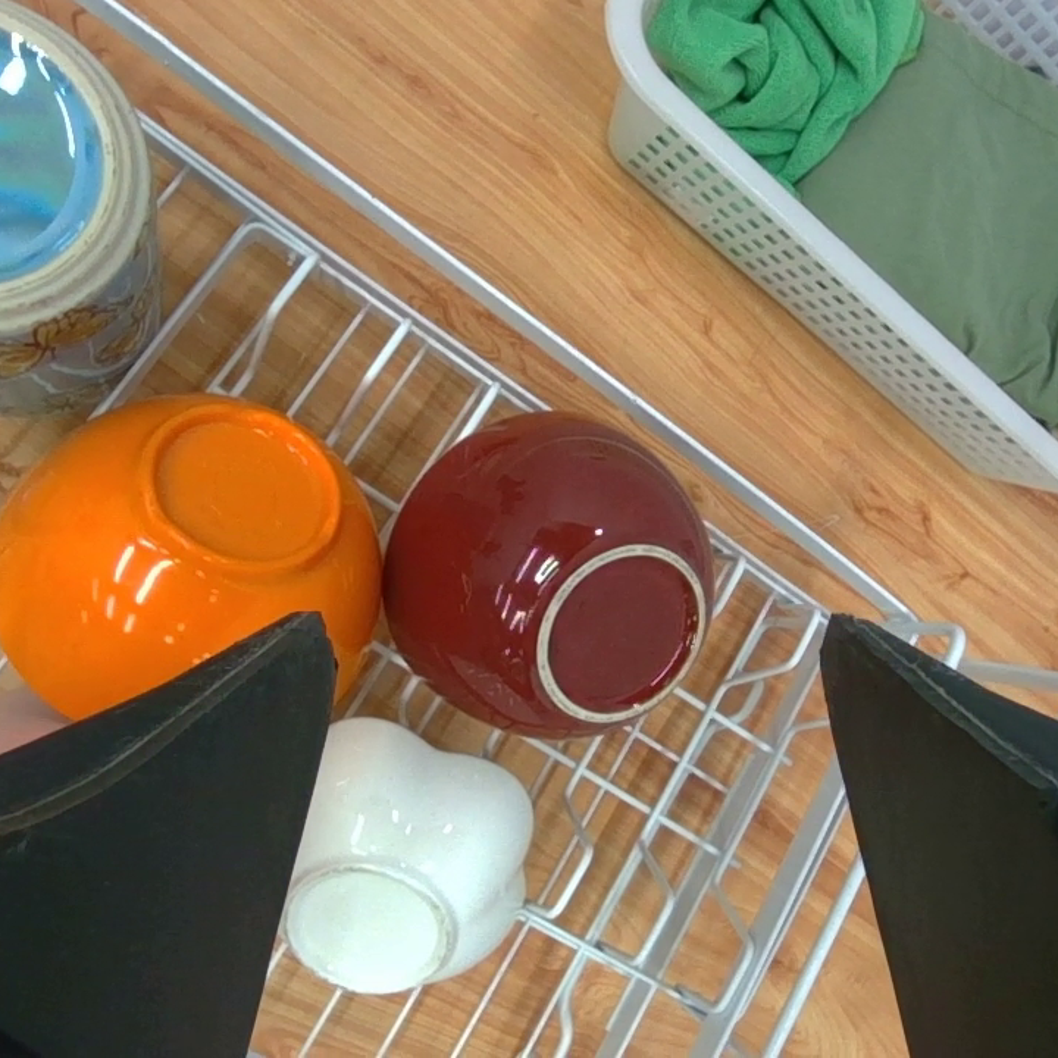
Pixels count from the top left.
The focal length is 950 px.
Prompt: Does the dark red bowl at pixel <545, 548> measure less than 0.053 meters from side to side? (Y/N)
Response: N

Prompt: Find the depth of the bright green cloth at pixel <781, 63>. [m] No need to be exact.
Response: Its depth is about 0.41 meters.

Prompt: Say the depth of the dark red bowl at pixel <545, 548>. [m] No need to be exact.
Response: About 0.29 meters from the camera.

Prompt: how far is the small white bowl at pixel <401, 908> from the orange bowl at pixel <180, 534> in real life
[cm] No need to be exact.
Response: 13 centimeters

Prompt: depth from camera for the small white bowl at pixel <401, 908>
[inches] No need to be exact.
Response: It's 11 inches away.

